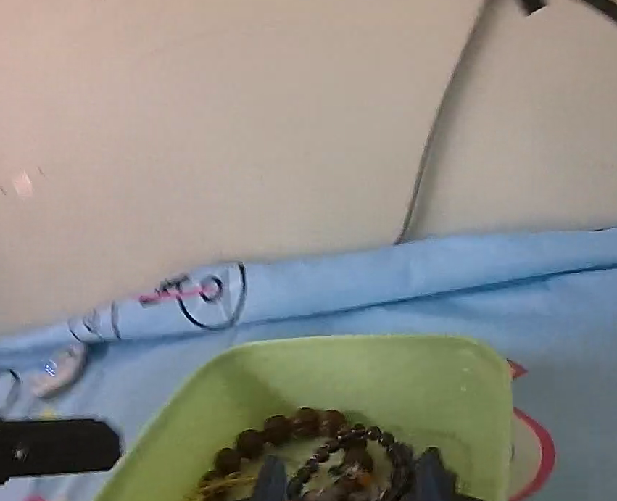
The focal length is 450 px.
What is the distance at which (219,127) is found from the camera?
35.6 cm

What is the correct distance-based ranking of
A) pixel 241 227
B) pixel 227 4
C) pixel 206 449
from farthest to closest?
pixel 241 227
pixel 227 4
pixel 206 449

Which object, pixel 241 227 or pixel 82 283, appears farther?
pixel 82 283

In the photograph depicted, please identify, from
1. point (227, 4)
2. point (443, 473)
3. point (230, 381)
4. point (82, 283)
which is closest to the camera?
point (443, 473)

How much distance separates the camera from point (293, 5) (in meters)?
0.302

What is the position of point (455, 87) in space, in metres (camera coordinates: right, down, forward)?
(0.102, -0.124, 0.299)

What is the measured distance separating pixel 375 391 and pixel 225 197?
227 mm

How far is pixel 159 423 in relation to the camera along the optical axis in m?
0.212

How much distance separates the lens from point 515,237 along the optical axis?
304mm

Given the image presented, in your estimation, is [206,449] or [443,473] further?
[206,449]

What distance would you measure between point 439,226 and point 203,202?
20.2 cm

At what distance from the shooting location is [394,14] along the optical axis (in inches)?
11.36

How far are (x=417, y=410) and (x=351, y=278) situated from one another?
147 mm

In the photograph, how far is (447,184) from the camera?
0.331 metres

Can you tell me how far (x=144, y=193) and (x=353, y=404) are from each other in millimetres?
283

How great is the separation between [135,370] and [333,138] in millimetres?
265

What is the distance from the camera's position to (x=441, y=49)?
291 mm

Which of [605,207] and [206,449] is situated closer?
[206,449]

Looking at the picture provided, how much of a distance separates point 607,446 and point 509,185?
0.211 m

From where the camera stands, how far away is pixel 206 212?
0.392 metres

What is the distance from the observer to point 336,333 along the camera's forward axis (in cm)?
33.0

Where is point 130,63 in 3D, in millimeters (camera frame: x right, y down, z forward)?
(-154, -171, 346)

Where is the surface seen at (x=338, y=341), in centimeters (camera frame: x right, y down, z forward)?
(1.5, 4.7, 22.8)
